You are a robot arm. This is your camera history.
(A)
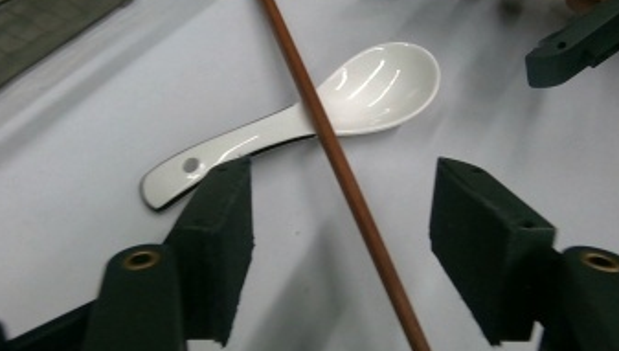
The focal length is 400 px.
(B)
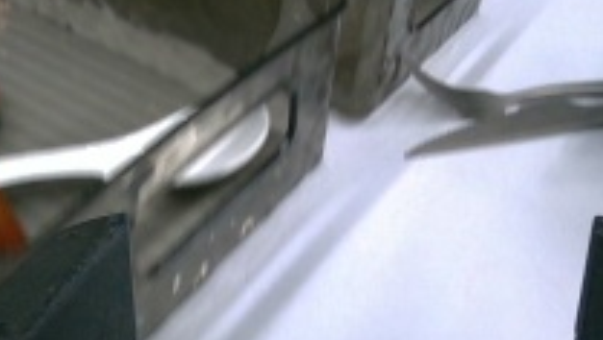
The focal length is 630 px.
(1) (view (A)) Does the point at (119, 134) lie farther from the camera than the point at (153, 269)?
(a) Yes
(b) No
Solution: a
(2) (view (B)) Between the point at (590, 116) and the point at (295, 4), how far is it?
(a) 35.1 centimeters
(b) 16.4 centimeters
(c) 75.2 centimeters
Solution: b
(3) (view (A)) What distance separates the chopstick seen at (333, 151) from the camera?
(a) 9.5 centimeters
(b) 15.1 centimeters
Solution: b
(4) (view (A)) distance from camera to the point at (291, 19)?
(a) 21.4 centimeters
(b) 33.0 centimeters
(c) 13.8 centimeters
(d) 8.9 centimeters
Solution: a
